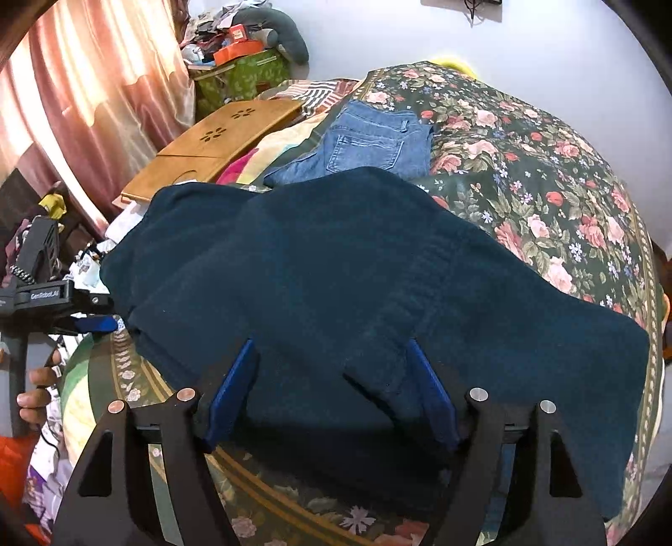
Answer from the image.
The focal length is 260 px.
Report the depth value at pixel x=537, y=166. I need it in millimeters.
257 millimeters
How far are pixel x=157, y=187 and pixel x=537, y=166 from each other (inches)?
28.8 inches
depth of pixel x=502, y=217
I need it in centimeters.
23.3 centimeters
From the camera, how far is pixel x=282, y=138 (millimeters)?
439 millimeters
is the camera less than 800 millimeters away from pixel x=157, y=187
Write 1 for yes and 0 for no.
1
